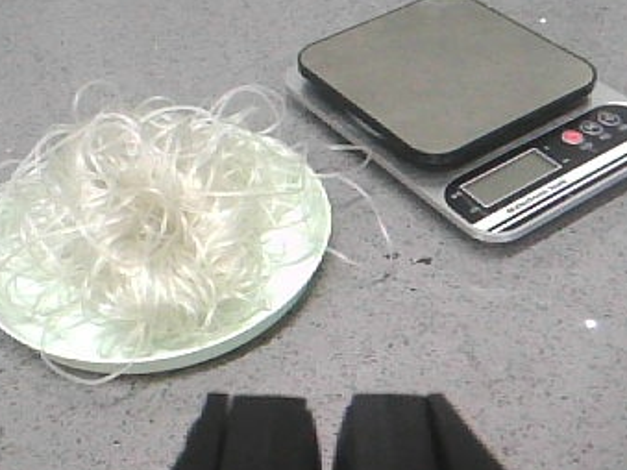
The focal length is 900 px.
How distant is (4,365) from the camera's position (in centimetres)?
43.5

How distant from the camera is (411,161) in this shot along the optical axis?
48.8 cm

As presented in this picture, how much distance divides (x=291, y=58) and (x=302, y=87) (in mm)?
77

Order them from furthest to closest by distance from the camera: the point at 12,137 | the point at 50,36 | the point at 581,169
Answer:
the point at 50,36
the point at 12,137
the point at 581,169

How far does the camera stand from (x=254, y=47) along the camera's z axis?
0.65m

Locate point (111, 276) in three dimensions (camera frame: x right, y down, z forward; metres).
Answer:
(-0.092, 0.019, 0.416)

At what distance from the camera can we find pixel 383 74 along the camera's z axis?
53.7cm

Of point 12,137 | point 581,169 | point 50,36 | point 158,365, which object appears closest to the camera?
point 158,365

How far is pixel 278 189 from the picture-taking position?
0.49 meters

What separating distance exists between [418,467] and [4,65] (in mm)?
611

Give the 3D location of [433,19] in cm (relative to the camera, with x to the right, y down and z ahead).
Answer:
(7.7, -13.8, 58.2)

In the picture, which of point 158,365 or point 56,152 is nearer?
point 158,365

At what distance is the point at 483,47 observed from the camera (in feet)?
1.82

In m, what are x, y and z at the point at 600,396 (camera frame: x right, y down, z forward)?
(0.127, 0.071, 0.399)

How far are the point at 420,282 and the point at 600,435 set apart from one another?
11.8 cm

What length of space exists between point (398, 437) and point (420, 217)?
15.46 inches

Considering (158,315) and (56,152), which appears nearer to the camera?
(158,315)

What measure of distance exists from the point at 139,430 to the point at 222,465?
1.040 feet

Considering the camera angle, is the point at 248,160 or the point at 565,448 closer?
the point at 565,448

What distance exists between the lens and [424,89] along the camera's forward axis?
524 millimetres

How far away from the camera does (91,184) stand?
1.437ft

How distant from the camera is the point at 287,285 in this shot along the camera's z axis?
441 mm

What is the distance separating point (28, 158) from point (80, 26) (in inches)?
6.44
